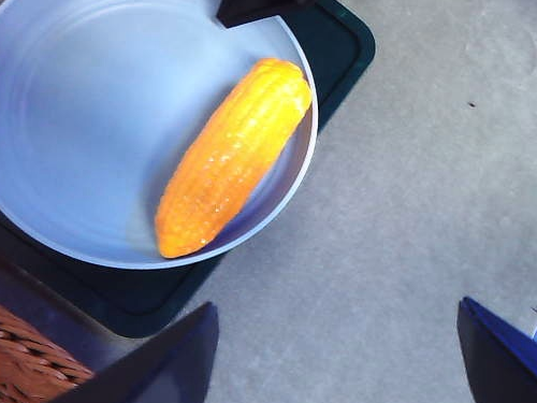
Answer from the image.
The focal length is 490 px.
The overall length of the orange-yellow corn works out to 0.142 m.
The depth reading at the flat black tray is 0.374 m.
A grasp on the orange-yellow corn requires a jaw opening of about 0.045 m.
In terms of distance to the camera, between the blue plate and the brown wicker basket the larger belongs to the blue plate.
